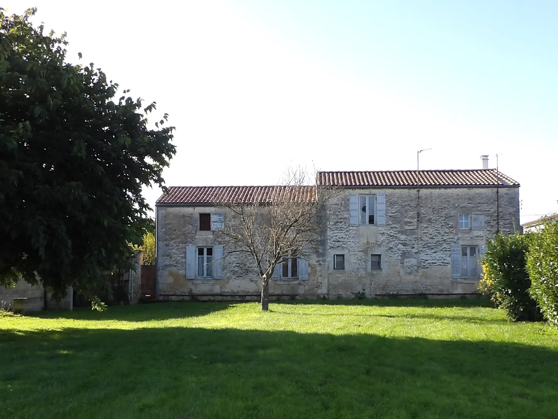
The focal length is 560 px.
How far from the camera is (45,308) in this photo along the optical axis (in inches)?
965

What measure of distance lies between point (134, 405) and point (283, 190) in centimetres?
1904

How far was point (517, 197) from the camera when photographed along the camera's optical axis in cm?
3072

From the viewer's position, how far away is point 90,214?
12.1 meters

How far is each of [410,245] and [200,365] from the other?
2344cm

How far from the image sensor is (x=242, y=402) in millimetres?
6407

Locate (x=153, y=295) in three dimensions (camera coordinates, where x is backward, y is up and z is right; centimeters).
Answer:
(-3155, -499, -724)

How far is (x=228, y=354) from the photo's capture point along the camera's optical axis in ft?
32.7

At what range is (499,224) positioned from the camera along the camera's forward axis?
30697mm

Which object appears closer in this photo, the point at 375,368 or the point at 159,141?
the point at 375,368

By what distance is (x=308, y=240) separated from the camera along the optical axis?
30327 mm

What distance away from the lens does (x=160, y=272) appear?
3110 cm

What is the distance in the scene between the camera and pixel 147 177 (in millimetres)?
13650

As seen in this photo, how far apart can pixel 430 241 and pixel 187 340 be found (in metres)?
21.3

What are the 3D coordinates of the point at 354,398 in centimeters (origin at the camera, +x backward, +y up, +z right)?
(-658, -229, 91)

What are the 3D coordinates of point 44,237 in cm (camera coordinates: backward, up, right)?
(-1094, -58, -465)

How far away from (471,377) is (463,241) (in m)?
23.8

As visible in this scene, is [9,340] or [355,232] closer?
[9,340]

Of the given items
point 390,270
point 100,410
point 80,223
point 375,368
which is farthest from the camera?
point 390,270

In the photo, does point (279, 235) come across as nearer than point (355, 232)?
Yes

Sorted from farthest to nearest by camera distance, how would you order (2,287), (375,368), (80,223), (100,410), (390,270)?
1. (390,270)
2. (2,287)
3. (80,223)
4. (375,368)
5. (100,410)

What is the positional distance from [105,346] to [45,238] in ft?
8.29

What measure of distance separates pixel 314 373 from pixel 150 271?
84.6ft
